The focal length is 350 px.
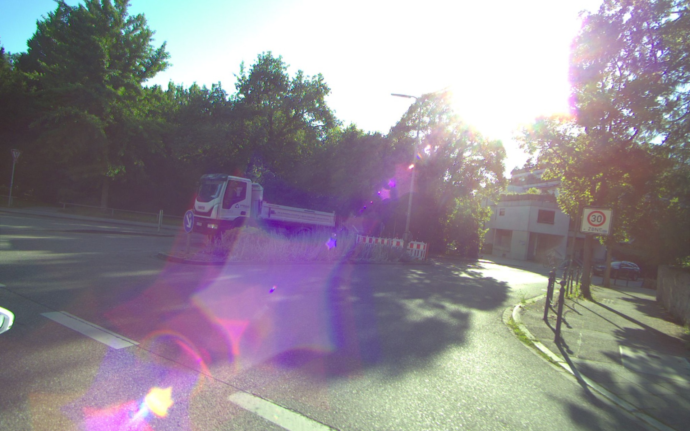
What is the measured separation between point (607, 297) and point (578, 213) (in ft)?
13.1

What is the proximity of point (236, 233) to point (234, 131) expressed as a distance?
14900mm

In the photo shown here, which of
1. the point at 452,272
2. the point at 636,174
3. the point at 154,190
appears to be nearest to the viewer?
the point at 636,174

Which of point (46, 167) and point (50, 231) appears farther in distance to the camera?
point (46, 167)

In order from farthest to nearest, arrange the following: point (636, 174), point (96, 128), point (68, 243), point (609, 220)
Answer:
point (96, 128), point (609, 220), point (636, 174), point (68, 243)

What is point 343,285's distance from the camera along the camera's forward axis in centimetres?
908

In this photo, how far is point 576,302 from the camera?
11.7 m

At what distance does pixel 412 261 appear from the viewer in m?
17.9

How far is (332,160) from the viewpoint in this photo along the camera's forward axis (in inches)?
988

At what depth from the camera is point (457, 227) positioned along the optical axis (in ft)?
97.6

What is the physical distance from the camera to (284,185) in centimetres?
2565

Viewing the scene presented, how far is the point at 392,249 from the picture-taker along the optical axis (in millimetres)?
16585

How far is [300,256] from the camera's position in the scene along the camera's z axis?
12170 millimetres

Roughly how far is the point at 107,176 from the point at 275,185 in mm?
10561

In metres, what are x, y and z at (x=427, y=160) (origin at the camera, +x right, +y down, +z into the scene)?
(6.38, -4.92, 27.78)

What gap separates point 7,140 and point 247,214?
1680 centimetres

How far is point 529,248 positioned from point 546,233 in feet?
7.74

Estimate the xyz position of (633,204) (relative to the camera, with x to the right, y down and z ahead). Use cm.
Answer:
(994, -70, 1229)

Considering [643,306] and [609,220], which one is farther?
[643,306]

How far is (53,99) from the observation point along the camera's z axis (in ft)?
70.1

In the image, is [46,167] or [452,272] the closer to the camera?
[452,272]

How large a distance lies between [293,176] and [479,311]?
27.3 m

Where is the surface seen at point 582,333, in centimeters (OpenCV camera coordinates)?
(463, 205, 695)
